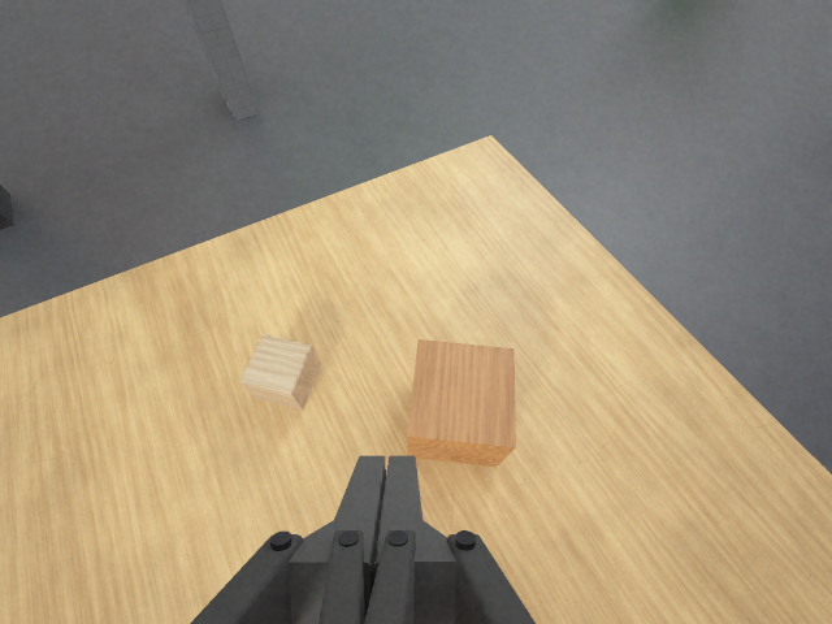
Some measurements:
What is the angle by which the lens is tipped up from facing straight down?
30 deg
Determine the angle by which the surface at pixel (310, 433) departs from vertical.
90 deg
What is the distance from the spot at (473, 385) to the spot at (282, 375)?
11 cm
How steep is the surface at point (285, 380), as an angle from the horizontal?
0 deg
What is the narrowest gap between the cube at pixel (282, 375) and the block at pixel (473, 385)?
7 cm
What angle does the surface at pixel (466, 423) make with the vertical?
90 deg
